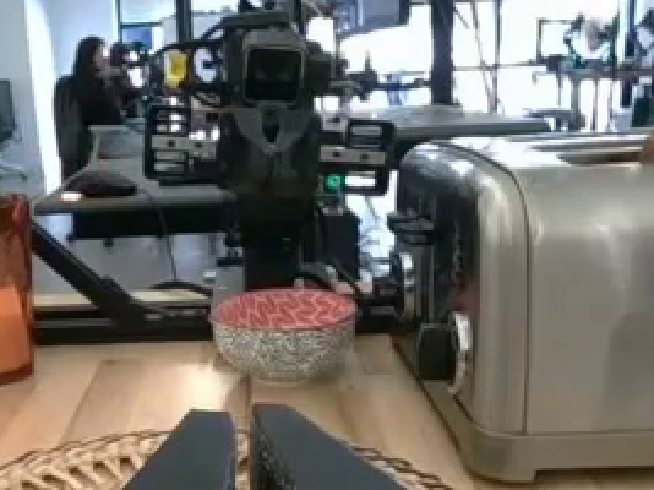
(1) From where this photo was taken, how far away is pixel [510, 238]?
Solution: 479 millimetres
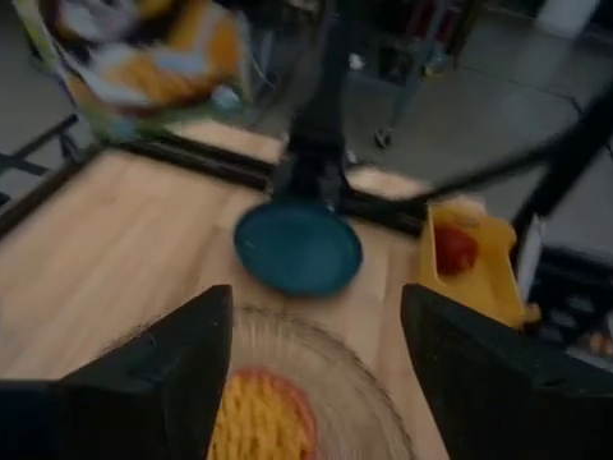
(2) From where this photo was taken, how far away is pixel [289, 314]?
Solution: 544 millimetres
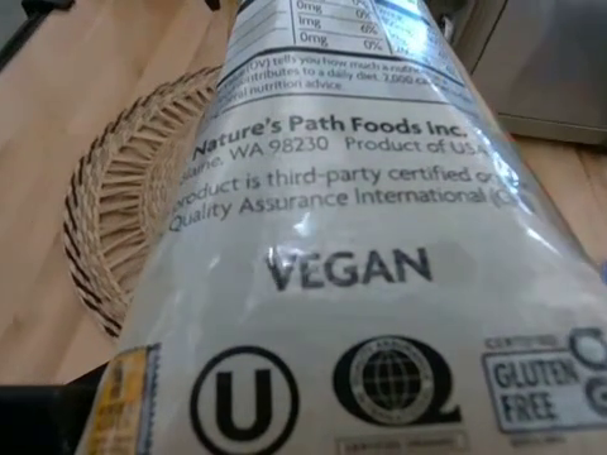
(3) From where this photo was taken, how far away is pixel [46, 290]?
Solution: 315 millimetres
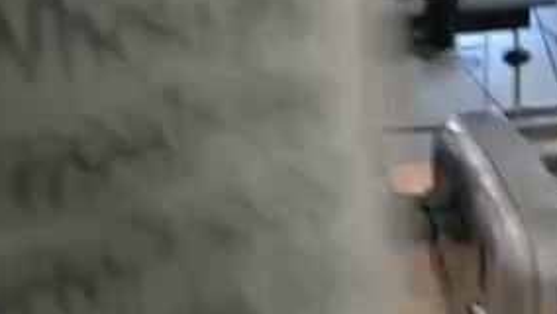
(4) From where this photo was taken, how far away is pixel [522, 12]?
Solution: 1115 millimetres
